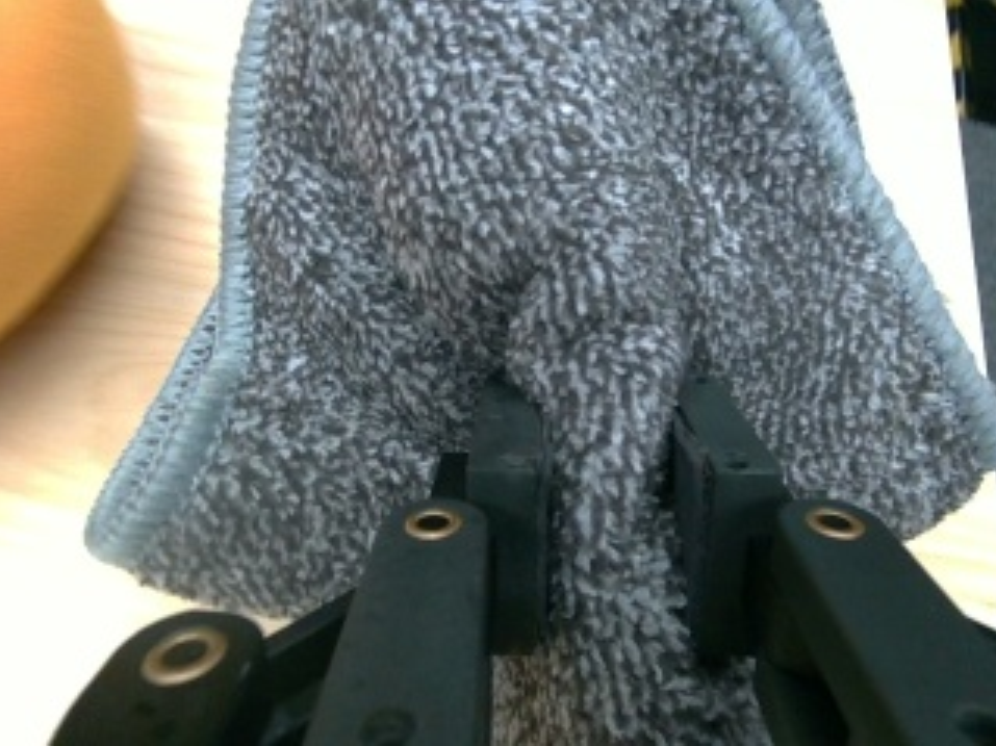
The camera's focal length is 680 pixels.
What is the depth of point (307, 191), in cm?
10.0
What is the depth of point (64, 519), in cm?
14.7
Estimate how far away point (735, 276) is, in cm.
11.0
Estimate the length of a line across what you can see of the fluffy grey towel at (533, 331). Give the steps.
True size ~ 12.8 cm
Opposite edges: (227, 235), (980, 473)
Size in the image = sqrt((980 - 227)**2 + (473 - 235)**2) = 790 px
